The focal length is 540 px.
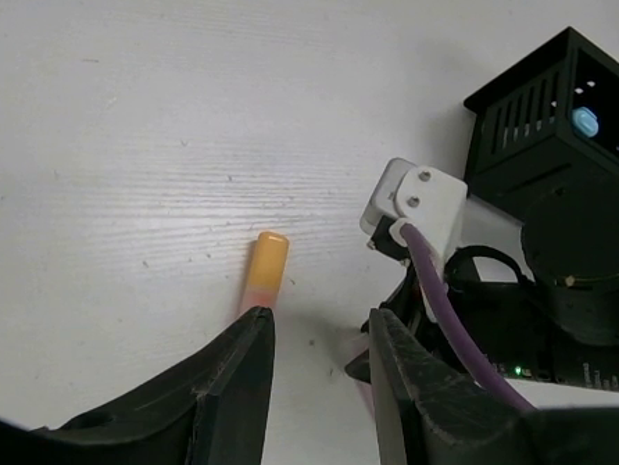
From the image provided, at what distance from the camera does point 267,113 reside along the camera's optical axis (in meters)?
0.434

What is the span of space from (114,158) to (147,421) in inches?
13.09

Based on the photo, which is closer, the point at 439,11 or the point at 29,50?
the point at 29,50

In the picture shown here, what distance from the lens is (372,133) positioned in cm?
47.1

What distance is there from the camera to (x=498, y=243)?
498mm

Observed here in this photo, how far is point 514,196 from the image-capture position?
46.1 centimetres

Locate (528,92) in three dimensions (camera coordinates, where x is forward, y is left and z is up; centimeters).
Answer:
(43.9, -17.9, 11.5)

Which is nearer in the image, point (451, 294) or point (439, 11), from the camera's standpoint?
point (451, 294)

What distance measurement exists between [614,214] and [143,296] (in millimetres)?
281

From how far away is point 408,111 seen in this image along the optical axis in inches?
19.43

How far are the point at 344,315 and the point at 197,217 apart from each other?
0.436ft

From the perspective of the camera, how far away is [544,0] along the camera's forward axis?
618 mm

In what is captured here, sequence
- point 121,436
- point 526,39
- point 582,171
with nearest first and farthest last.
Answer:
point 121,436 < point 582,171 < point 526,39

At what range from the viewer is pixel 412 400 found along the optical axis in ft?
0.264

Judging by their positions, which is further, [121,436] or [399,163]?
[399,163]

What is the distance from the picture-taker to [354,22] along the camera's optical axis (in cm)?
49.3

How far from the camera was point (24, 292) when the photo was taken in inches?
13.21

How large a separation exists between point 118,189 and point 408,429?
33.9cm

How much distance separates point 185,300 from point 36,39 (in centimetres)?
20.0

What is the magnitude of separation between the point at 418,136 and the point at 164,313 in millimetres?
271

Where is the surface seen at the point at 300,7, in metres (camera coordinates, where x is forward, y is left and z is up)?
(0.473, 0.007, 0.191)

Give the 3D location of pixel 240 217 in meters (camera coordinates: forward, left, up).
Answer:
(0.403, 0.050, 0.011)

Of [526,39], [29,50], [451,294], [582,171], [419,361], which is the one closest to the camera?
[419,361]
